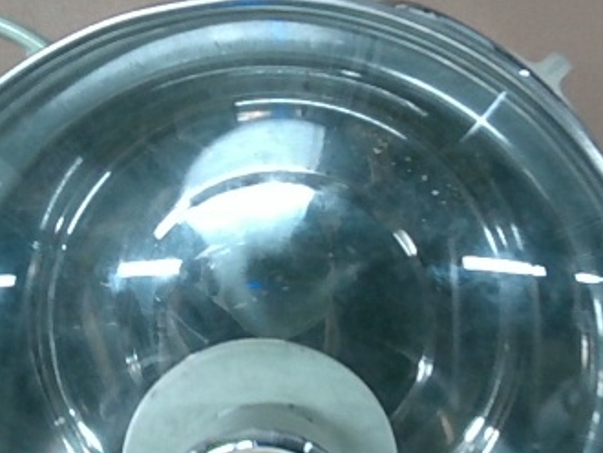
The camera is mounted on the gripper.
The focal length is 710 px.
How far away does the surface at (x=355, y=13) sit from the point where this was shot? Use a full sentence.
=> The surface at (x=355, y=13) appears at a camera distance of 193 millimeters.
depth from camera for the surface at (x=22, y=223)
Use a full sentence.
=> The distance between the lens and the surface at (x=22, y=223) is 219 millimeters.
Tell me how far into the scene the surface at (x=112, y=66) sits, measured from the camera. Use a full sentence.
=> Along the camera's viewing axis, the surface at (x=112, y=66) is 198 millimeters out.
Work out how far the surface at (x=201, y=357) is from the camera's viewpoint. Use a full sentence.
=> The camera sees the surface at (x=201, y=357) at a depth of 168 millimeters.
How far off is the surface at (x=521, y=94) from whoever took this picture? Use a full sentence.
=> From the lens, the surface at (x=521, y=94) is about 199 millimeters away.
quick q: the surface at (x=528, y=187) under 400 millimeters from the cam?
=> Yes
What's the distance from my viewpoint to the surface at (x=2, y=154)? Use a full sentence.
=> The surface at (x=2, y=154) lies at roughly 205 millimeters from the camera.
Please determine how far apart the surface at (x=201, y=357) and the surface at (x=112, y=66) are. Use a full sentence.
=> The direct distance between the surface at (x=201, y=357) and the surface at (x=112, y=66) works out to 85 millimeters.
